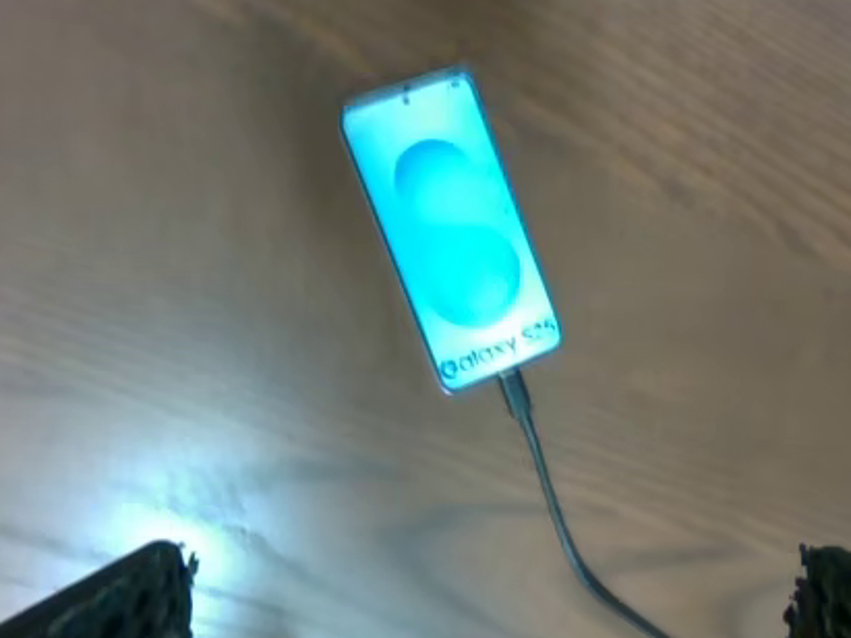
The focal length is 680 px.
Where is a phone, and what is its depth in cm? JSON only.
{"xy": [419, 139], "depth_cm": 32.1}
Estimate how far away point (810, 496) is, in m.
0.414
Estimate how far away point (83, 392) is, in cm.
29.5
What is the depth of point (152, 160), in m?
0.297
